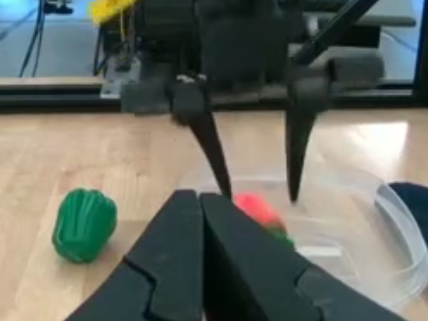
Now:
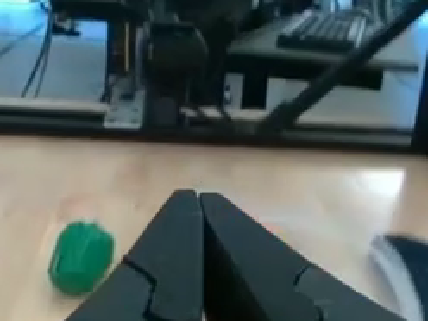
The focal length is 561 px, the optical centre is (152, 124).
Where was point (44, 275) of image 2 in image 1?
[47, 244]
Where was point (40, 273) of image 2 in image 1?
[44, 243]
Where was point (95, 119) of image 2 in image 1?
[92, 93]
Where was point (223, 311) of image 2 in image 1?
on the gripper
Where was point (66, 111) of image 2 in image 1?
[62, 86]
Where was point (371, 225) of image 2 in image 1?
[375, 174]
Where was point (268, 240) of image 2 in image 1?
on the gripper
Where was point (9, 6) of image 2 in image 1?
out of view
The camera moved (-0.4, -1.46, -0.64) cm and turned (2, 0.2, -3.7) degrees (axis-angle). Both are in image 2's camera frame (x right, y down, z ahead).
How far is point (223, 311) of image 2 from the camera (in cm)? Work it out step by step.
Match in image 1: it moves with the camera, so can't triangulate
Depth by eye ≈ 8.4 cm
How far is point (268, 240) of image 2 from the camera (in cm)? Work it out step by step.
Match in image 1: it moves with the camera, so can't triangulate
Depth by eye ≈ 8.3 cm
